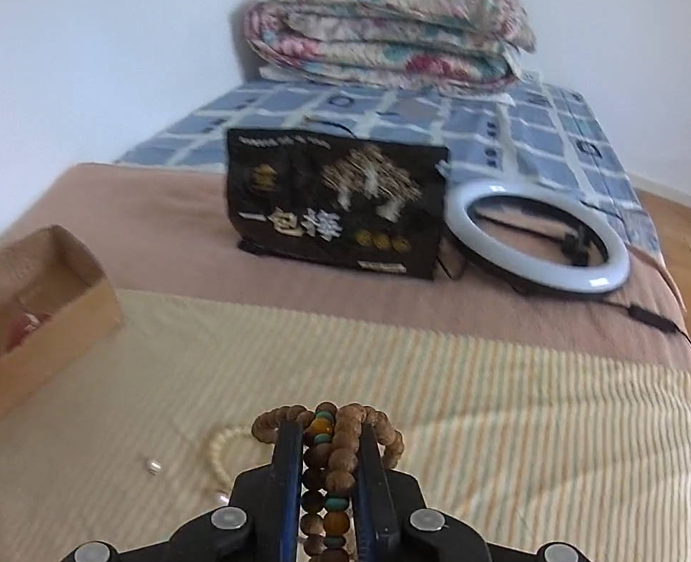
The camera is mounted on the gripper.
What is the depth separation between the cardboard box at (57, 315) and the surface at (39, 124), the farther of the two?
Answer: 26.0 centimetres
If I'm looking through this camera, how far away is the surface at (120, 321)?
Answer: 41.6 centimetres
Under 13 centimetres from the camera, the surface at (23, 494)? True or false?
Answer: false
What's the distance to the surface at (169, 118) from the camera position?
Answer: 94.2 centimetres
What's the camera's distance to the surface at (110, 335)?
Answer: 40.3 centimetres
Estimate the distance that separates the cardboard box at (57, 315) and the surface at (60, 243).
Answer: 17.1 centimetres
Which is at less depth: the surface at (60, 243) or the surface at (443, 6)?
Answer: the surface at (60, 243)
